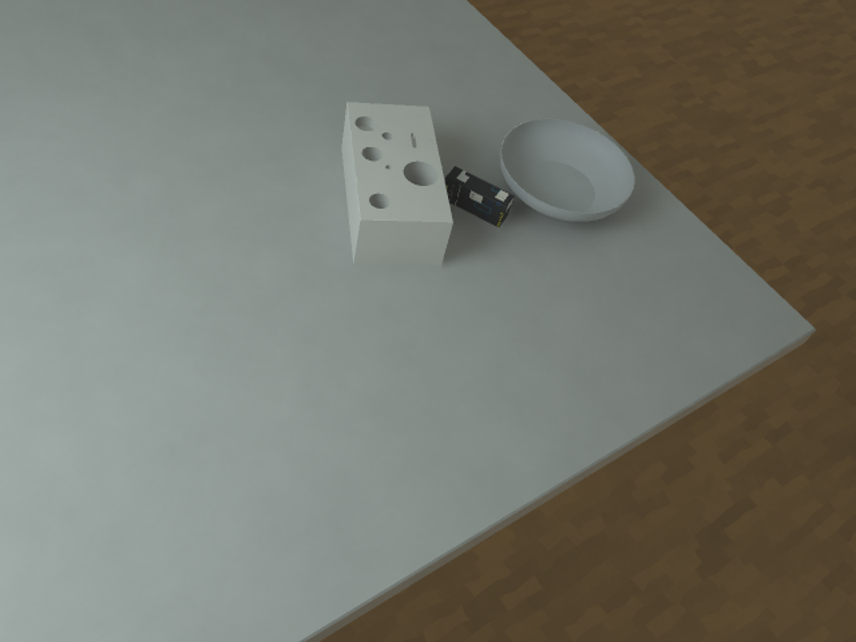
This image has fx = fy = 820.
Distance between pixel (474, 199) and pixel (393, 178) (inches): 4.4
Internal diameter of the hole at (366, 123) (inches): 1.0
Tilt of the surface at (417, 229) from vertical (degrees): 0
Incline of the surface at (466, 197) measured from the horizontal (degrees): 90
